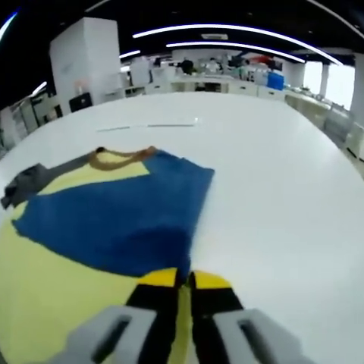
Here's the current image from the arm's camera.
Estimate depth: the point at (x=133, y=114). (in cm)
52.0 centimeters
How far would I have to move to get from the garment at pixel (x=69, y=254) to the point at (x=299, y=233) in a straight line? (in cm)
24.4 centimeters
What's the straight distance from the point at (x=244, y=214) over to the point at (x=270, y=118)? (in cm)
43.1 centimeters
Is the garment at pixel (x=69, y=254) less than 8 centimeters out from the lens?
nope
Range to the point at (x=244, y=214)? (in cm)
15.7 centimeters
Tell me the depth offset from the point at (x=299, y=233) to the point at (x=283, y=126). (in cm)
24.4 centimeters
